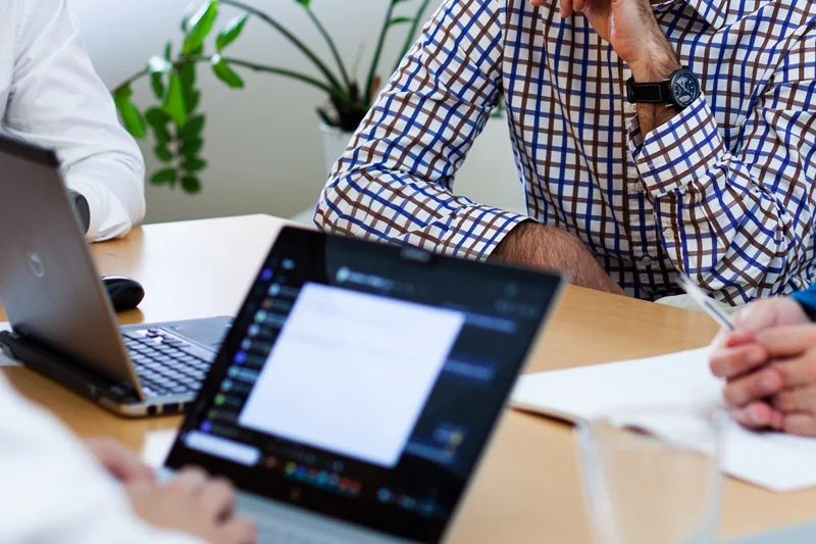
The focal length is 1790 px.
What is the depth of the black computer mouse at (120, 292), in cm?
177.1
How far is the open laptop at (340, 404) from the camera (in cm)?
124.8
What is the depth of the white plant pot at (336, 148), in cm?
443.2
